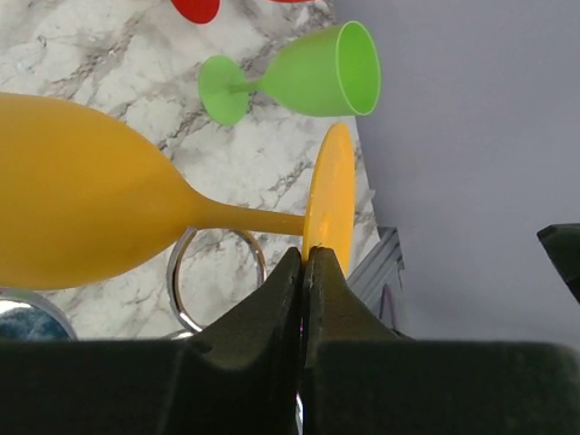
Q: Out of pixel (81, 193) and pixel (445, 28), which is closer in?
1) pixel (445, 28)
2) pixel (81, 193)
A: 2
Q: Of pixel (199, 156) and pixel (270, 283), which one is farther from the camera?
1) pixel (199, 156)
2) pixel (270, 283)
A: 1
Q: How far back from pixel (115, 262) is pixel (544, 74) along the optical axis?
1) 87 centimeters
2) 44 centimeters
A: 2
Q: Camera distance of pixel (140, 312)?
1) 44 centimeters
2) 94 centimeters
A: 1
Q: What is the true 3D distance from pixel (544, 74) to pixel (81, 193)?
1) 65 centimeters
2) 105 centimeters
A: 1
